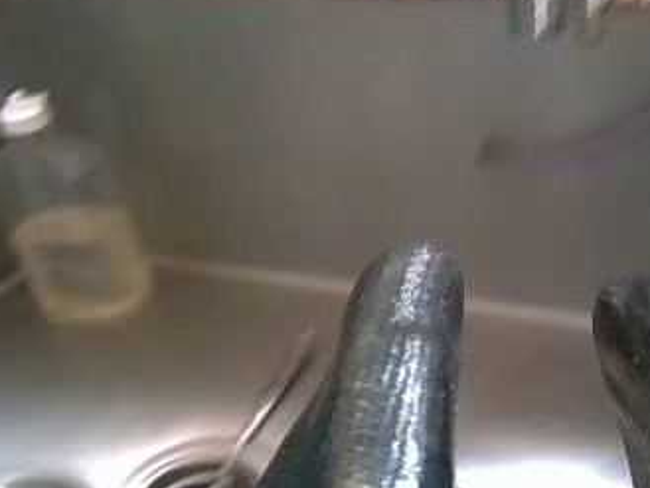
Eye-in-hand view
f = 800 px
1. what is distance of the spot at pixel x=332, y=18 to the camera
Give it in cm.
47.9 cm
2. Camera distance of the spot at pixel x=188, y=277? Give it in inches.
25.0 in
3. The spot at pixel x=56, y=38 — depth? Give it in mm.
574 mm
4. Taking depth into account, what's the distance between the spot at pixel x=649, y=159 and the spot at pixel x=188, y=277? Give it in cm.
36.0 cm
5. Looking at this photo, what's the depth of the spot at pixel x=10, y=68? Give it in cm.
60.6 cm
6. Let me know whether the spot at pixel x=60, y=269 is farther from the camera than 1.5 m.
no
